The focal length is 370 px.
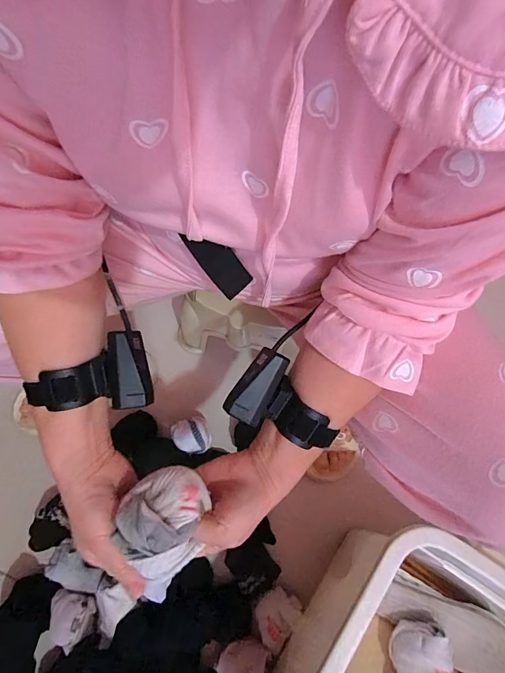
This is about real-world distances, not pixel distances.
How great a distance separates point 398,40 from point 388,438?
281 mm

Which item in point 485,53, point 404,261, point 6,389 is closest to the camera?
point 485,53

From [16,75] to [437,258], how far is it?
9.56 inches

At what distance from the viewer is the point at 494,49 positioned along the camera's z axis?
118mm

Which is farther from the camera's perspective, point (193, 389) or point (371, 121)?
point (193, 389)

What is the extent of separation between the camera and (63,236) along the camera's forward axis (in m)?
0.28

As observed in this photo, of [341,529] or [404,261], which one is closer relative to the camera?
[404,261]

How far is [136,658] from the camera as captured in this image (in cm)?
51.1

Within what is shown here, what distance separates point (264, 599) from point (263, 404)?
0.43m

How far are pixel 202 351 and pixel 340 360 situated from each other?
45.5 cm

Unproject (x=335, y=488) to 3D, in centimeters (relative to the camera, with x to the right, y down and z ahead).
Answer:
(14.4, 26.3, 64.1)

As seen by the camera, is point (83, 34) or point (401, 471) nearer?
point (83, 34)

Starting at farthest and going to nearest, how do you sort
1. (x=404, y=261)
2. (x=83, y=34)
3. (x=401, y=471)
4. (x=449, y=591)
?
(x=449, y=591), (x=401, y=471), (x=404, y=261), (x=83, y=34)

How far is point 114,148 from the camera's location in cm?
21.7

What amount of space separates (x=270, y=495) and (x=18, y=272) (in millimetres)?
278

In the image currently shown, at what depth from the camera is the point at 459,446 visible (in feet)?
0.90

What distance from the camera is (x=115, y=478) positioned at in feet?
1.15

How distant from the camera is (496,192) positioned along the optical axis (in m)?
0.17

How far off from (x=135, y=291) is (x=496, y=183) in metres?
0.35

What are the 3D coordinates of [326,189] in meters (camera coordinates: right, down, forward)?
(0.043, -0.084, 0.213)

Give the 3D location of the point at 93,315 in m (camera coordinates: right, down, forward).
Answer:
(-0.140, -0.019, 0.329)

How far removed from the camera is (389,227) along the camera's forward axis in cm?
22.7

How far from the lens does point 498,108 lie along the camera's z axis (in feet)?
0.42
